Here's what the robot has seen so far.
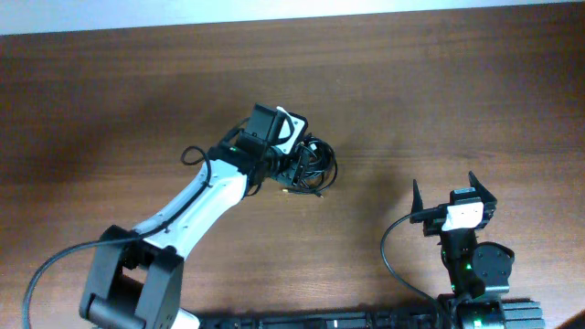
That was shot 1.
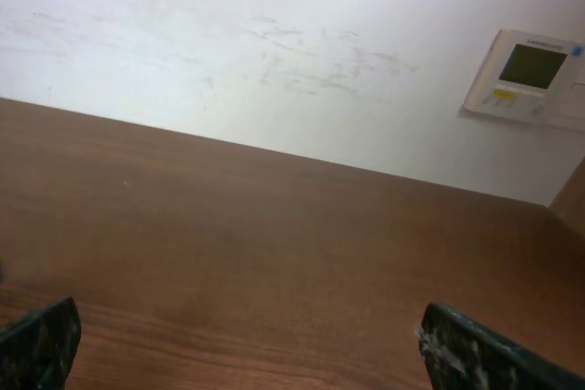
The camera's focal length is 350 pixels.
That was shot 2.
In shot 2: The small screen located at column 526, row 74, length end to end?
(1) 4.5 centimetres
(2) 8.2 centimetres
(2) 8.2 centimetres
